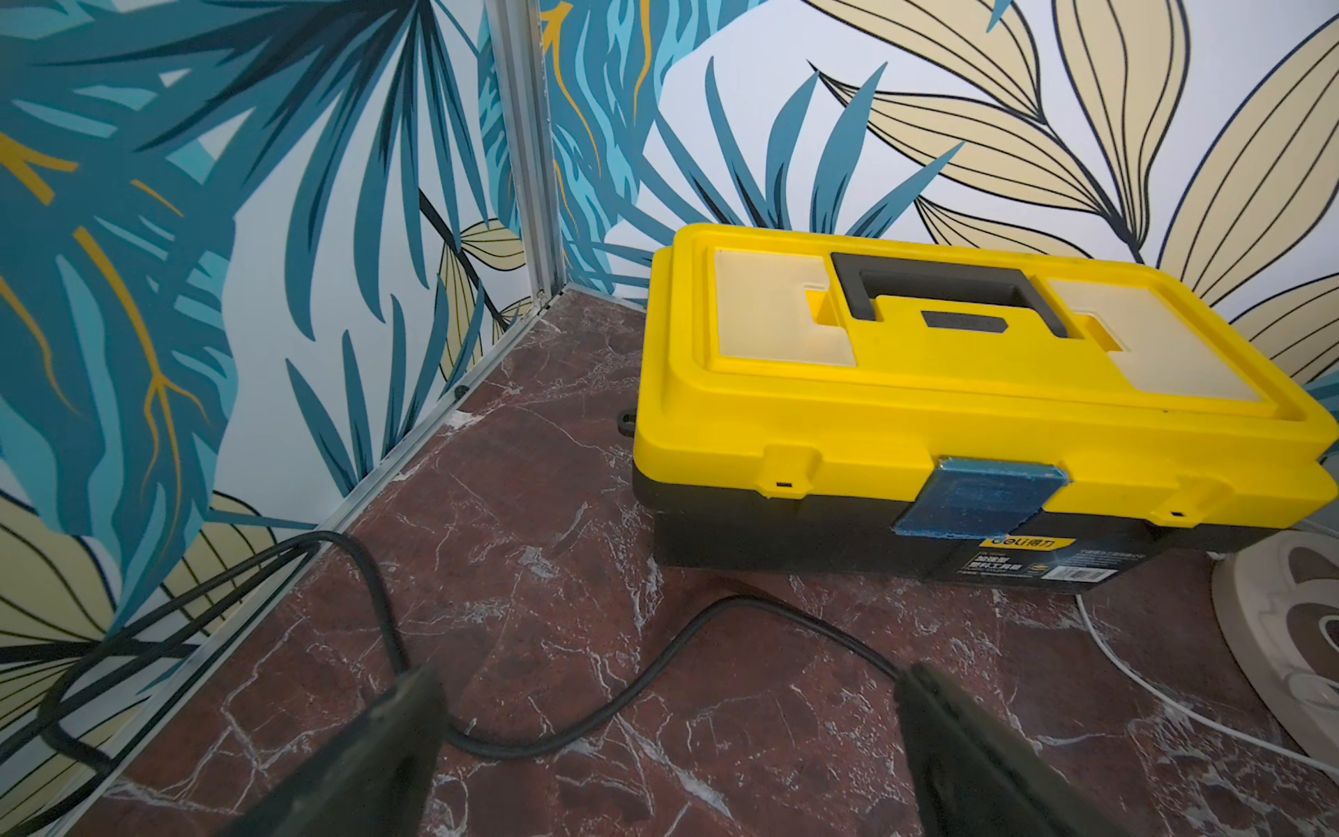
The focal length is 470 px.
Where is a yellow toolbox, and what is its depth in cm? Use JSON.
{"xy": [978, 416], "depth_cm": 20.8}
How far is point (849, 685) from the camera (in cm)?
29.6
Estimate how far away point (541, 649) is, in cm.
29.7
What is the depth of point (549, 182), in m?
0.492
